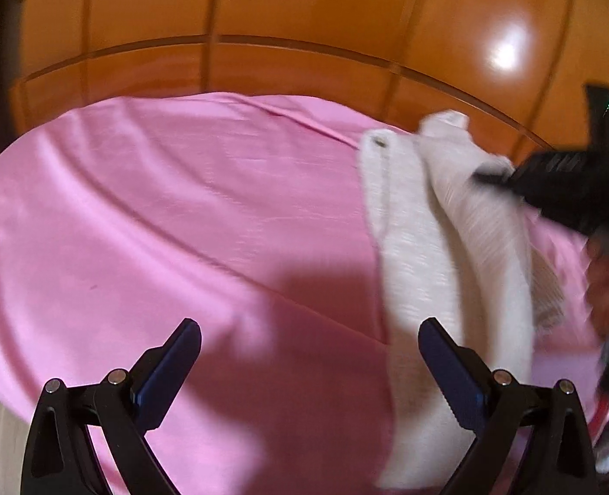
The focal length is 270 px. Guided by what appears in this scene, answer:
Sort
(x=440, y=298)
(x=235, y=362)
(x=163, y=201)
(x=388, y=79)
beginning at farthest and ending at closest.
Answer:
(x=388, y=79), (x=163, y=201), (x=440, y=298), (x=235, y=362)

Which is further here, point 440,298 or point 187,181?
point 187,181

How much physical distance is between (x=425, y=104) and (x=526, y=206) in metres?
0.440

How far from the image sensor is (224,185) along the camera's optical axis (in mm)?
262

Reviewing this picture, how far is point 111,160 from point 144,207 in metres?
0.122

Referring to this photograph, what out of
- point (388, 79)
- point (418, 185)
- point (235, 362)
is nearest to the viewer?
point (235, 362)

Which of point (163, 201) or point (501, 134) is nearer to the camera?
point (163, 201)

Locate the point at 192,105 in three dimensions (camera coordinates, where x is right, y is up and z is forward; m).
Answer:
(-0.201, 0.253, 0.396)

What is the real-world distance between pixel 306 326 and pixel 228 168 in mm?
202

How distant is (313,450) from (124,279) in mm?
174

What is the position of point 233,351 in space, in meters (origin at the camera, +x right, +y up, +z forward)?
(-0.044, -0.064, 0.151)

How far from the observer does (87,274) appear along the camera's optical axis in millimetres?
159

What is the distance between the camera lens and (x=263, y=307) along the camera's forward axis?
0.167m

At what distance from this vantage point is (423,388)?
13.9 centimetres

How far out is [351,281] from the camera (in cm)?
20.9

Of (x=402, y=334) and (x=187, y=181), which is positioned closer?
(x=402, y=334)

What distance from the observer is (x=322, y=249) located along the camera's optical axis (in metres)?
0.226

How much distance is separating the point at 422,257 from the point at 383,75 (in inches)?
16.67

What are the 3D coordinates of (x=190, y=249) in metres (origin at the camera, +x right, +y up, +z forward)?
(-0.091, -0.002, 0.200)

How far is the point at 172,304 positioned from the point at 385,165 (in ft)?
0.932

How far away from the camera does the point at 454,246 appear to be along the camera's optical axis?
0.772 ft

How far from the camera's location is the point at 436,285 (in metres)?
0.197

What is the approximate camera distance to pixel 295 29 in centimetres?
38.7
